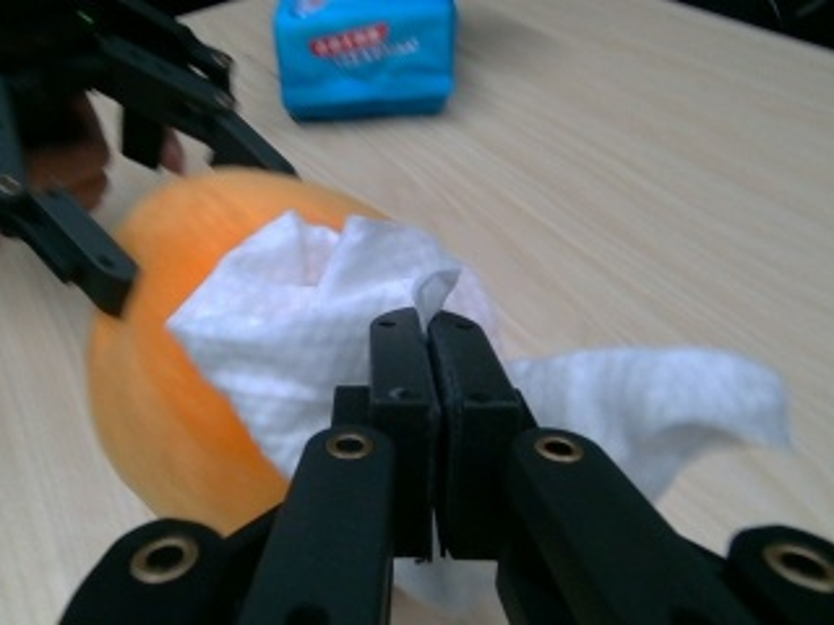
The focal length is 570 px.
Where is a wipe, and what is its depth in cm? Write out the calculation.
Pixel: (363, 48)
Endpoints: (277, 59), (452, 59)
Apparent size = 452 - 277 = 175 px
Real size ≈ 10.9 cm
Depth = focal length × real size / apparent size = 570 × 10.9 / 175 = 35.5 cm
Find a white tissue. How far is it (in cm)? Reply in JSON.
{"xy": [269, 324], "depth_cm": 10.6}
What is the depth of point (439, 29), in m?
0.34
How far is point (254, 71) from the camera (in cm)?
43.7
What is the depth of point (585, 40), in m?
0.45
